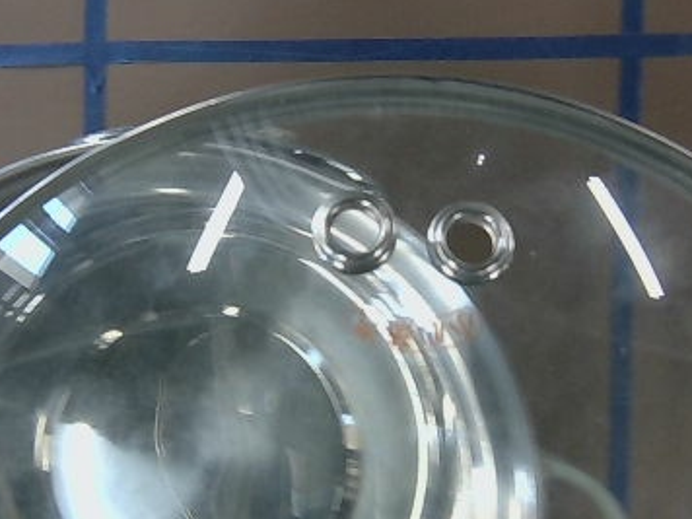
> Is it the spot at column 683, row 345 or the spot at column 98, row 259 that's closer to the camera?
the spot at column 98, row 259
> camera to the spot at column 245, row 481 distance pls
~29.4 cm
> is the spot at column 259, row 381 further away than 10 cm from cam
yes
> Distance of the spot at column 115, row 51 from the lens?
~39.8 cm
